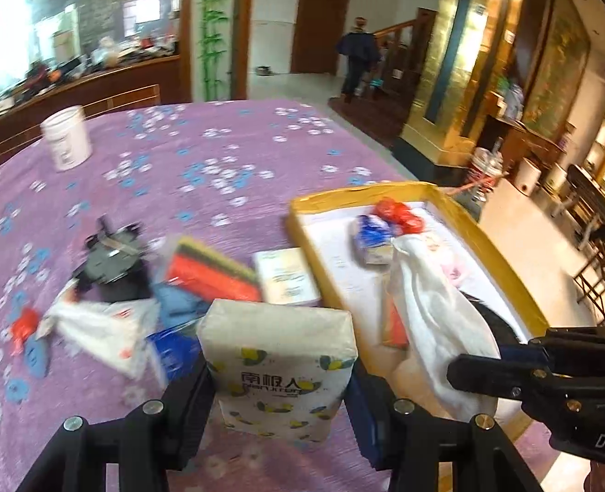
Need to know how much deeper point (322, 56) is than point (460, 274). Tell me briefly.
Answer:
Looks like 3.93 m.
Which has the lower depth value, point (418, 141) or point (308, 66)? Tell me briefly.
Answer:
Going with point (418, 141).
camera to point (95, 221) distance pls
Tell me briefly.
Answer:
Looks like 0.30 m.
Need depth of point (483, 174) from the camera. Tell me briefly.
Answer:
Approximately 1.93 m.
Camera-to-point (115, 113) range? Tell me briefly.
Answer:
The depth is 0.51 m.
